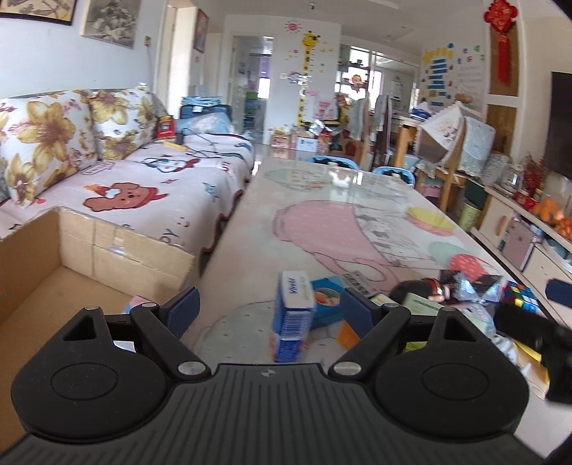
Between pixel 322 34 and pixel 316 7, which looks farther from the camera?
pixel 322 34

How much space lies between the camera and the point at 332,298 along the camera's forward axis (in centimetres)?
26.2

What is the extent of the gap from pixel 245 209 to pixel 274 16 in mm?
4070

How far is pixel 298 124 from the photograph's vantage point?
379.5cm

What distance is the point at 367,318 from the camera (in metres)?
0.10

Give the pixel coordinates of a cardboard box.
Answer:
[107, 246]

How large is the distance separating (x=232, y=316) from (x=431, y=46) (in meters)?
3.63

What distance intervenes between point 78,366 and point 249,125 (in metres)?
4.86

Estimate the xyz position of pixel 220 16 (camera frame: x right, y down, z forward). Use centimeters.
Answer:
(-70.7, -293.0, 277.3)

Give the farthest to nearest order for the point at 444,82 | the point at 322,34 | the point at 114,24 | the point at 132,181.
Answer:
1. the point at 322,34
2. the point at 444,82
3. the point at 114,24
4. the point at 132,181

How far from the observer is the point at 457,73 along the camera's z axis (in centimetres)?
180.6

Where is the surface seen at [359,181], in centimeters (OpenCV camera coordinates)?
(27.7, -14.8, 79.5)

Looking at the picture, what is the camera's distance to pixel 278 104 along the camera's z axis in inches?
145.94

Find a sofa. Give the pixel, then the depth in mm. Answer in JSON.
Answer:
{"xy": [150, 193], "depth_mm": 756}

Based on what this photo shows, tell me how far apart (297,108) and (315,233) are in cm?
375.2

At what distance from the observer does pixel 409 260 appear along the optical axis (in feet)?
1.25

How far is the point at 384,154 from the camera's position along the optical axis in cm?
202.7

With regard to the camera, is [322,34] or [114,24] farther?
[322,34]

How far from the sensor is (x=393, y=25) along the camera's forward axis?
2.61 meters
